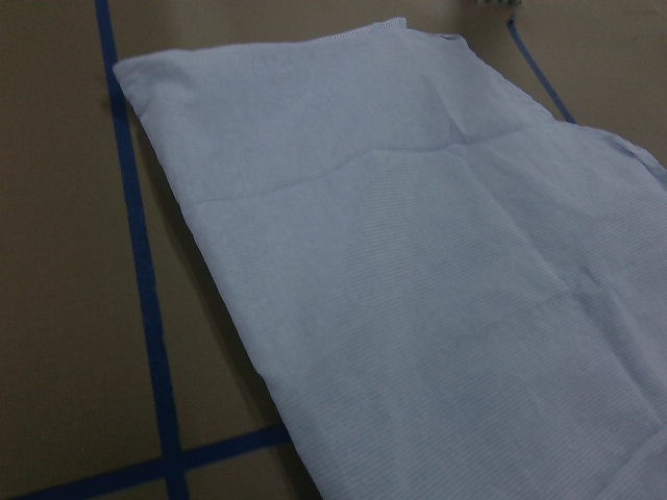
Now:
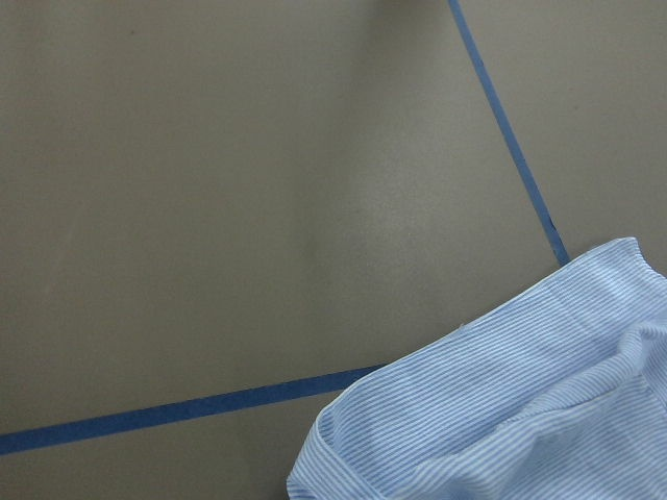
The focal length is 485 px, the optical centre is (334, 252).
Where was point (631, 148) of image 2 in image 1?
out of view
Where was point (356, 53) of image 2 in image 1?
[457, 84]
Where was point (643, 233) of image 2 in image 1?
out of view
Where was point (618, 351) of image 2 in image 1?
out of view
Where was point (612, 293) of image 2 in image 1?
out of view
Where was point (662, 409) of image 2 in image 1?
out of view
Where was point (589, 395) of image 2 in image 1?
out of view
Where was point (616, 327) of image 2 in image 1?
out of view
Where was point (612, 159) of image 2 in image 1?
out of view
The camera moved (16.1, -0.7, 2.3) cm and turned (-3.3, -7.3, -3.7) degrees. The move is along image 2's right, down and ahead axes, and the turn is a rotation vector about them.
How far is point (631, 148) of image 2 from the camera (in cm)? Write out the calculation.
In image 1: out of view, so can't triangulate
Estimated depth ≈ 40.0 cm
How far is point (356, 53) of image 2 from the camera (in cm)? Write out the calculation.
In image 1: (457, 84)
Lens distortion: small
Corrected for the turn = (457, 84) rotated by (3.3, 7.3, 3.7) degrees = (541, 55)
Disparity in x = 541 − 356 = 185 px
Pixels from centre = 541 − 334 = 207 px
Depth = (focal length × move right − pixels from centre × move ahead) ÷ disparity = (485 × 16.1 − 207 × 2.3) ÷ 185 = (7808.5 − 476.1) ÷ 185 = 7332.4 ÷ 185 = 39.6 cm
